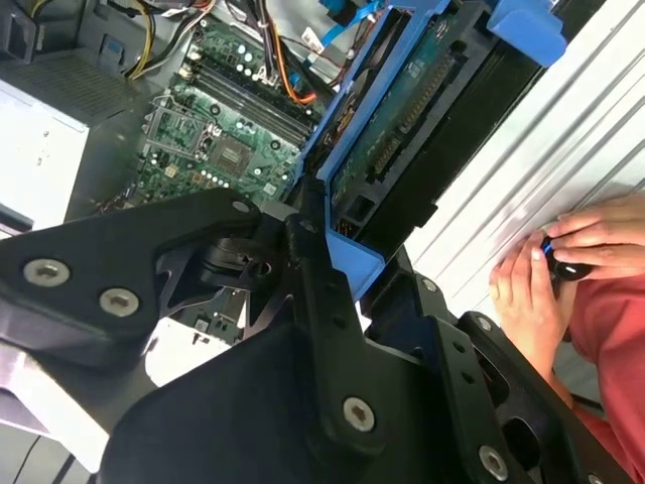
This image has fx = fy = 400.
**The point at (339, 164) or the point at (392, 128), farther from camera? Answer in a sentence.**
The point at (339, 164) is more distant.

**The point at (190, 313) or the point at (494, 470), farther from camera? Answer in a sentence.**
The point at (190, 313) is more distant.

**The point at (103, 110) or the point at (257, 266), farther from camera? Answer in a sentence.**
The point at (103, 110) is more distant.

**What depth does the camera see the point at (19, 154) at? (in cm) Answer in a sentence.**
It's roughly 32.4 centimeters from the lens.

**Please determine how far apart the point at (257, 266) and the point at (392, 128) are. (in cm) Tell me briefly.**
Around 5.6 centimeters, point to point.

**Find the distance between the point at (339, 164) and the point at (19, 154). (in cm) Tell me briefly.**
Roughly 31.1 centimeters in a straight line.

